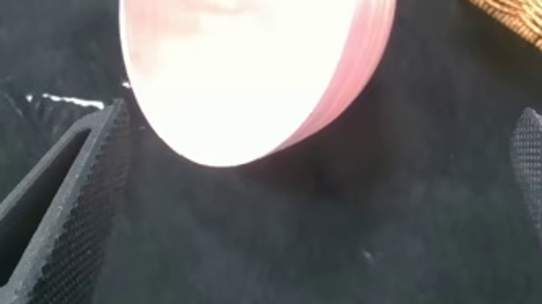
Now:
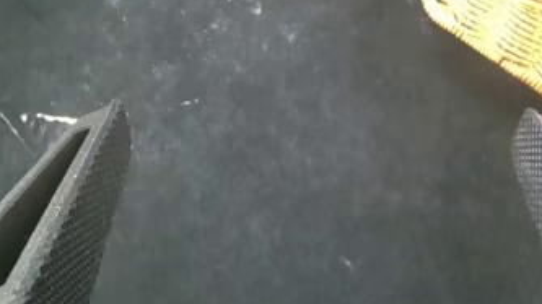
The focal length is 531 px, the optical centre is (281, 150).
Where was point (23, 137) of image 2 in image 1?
[28, 119]
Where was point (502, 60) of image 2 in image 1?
[537, 40]
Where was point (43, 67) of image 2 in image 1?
[48, 45]
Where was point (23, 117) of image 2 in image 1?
[28, 98]
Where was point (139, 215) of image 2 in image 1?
[148, 201]
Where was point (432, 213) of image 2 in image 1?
[458, 204]
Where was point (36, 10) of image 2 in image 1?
out of view
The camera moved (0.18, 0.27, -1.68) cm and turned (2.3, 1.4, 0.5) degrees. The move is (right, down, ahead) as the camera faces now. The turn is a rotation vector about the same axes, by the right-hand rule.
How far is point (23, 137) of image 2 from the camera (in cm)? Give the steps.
Match in image 1: (28, 119)
Lens distortion: small
Corrected for the turn = (28, 119) rotated by (-2.3, -1.4, -0.5) degrees = (12, 142)
Disparity in x = 12 − 23 = -11 px
Pixels from centre = 12 − 281 = -269 px
Depth = (focal length × move right − pixels from centre × move ahead) / disparity = (531 × 0.18 − (-269) × (-1.68)) / (-11) = (95.58 − 451.92) / (-11) = -356.34 / (-11) = 32.4 cm
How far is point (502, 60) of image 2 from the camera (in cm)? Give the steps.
Match in image 1: (537, 40)
Lens distortion: small
Corrected for the turn = (537, 40) rotated by (-2.3, -1.4, -0.5) degrees = (518, 61)
Disparity in x = 518 − 502 = 16 px
Pixels from centre = 518 − 281 = 237 px
Depth = (focal length × move right − pixels from centre × move ahead) / disparity = (531 × 0.18 − 237 × (-1.68)) / 16 = (95.58 − (-398.16)) / 16 = 493.74 / 16 = 30.9 cm
